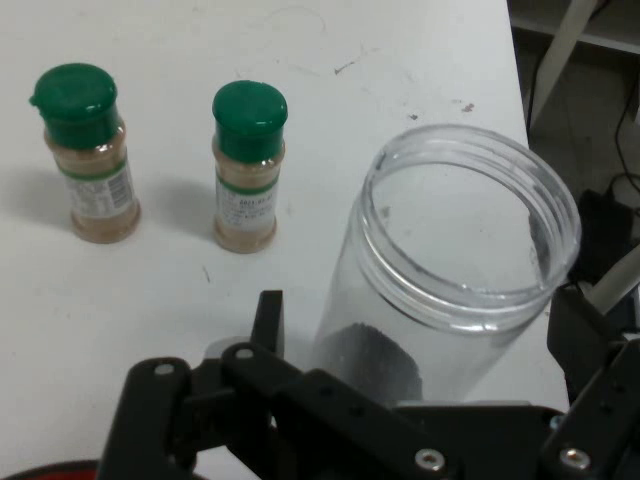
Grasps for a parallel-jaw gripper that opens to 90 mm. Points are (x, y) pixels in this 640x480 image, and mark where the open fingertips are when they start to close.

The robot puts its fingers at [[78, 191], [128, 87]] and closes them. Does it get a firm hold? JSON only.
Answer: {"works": true}

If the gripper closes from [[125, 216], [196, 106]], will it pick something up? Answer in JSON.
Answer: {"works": false, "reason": "misses"}

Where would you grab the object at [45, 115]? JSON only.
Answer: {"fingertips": [[18, 146], [148, 124]]}

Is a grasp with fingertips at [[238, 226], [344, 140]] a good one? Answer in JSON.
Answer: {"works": false, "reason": "slips"}

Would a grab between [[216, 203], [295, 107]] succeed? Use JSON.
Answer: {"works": true}

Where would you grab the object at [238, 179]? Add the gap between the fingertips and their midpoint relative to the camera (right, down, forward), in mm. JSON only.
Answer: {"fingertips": [[190, 146], [305, 153]], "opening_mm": 58, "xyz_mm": [-37, -46, 310]}

